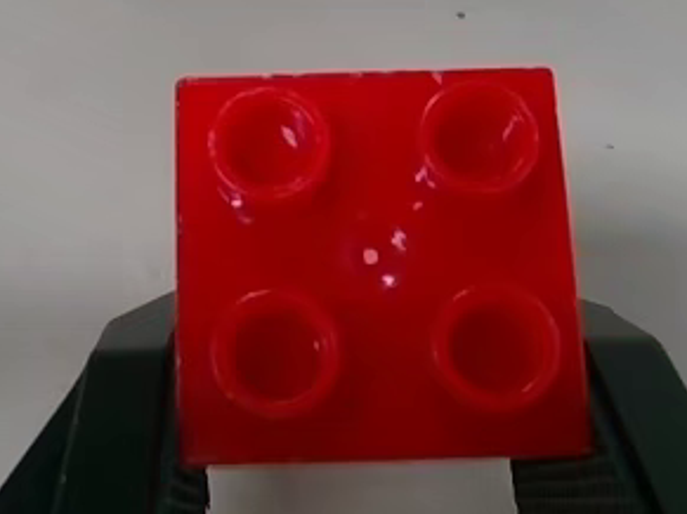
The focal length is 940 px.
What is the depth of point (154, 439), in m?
0.07
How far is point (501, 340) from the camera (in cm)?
7.1
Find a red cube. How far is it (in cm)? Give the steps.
Pixel: (376, 300)
Edges: (178, 271), (572, 261)
Size in pixels = √((572 - 178)² + (271 - 261)²) = 394 px
Physical size ≈ 3.1 cm
Distance from the camera = focal length × physical size / size in pixels = 940 × 3.1 / 394 = 7.4 cm
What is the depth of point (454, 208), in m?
0.07
